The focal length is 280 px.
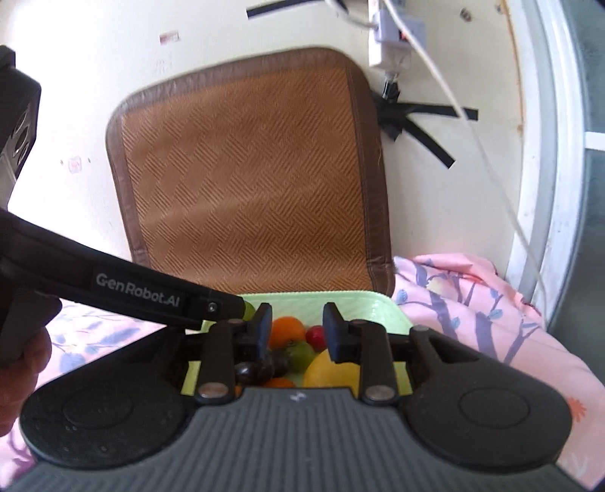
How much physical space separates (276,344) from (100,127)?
1.376 ft

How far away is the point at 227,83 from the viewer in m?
0.313

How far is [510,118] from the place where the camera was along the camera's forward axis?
323mm

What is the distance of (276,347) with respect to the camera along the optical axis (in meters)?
0.236

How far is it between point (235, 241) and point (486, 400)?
0.356m

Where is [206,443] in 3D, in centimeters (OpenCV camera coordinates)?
(-1.7, 3.6, 4.0)

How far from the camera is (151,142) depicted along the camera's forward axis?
339 mm

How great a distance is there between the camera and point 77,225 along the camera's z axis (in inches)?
15.67

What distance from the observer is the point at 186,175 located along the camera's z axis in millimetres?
356

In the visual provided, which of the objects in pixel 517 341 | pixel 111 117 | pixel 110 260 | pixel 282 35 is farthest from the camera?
pixel 111 117

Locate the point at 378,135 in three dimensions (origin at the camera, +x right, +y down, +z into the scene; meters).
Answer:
(0.103, -0.139, 0.331)

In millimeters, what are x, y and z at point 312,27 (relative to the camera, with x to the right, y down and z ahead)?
(20, -294, 299)

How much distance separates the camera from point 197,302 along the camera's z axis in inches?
4.15

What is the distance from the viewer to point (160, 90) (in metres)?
0.318

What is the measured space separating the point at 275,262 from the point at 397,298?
0.554ft

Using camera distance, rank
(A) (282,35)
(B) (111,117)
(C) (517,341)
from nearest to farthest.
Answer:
(C) (517,341)
(A) (282,35)
(B) (111,117)

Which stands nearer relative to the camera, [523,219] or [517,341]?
[517,341]

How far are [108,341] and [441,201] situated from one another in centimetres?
47.9

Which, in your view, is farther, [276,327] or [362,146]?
[362,146]

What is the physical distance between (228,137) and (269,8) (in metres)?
0.203

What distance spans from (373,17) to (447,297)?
1.187 ft

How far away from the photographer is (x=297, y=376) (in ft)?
0.686

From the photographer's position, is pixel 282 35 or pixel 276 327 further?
pixel 282 35
